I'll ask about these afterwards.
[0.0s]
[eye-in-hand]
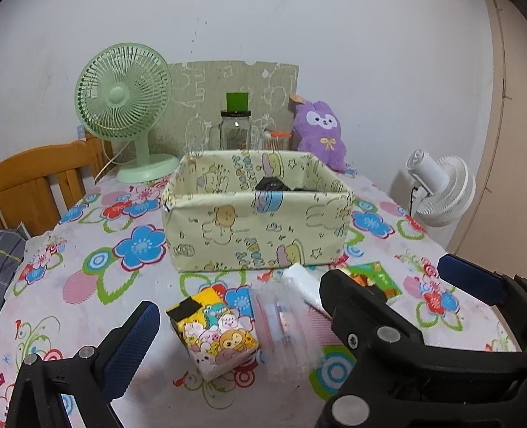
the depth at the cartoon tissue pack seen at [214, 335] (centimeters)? roughly 16.3cm
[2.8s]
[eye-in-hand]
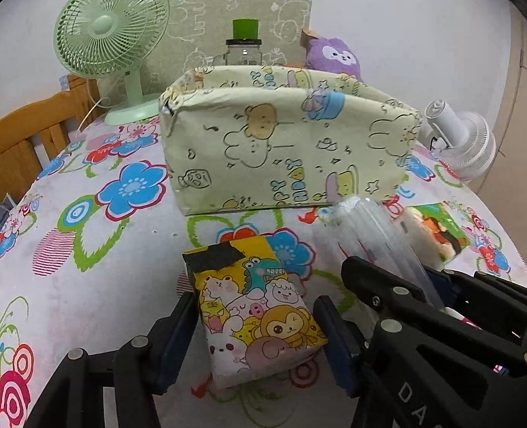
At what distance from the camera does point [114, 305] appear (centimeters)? roughly 11.9cm
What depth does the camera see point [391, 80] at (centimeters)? roughly 57.9cm
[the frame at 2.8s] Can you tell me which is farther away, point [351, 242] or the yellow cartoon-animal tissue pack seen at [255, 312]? point [351, 242]
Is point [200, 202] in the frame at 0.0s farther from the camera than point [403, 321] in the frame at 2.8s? yes
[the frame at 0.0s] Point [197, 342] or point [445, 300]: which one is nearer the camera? point [197, 342]
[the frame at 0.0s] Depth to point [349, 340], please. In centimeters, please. roughly 6.0cm
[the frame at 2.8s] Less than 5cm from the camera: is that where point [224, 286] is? no
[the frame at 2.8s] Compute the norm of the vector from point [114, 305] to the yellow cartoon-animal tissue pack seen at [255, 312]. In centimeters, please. roughly 9.7cm
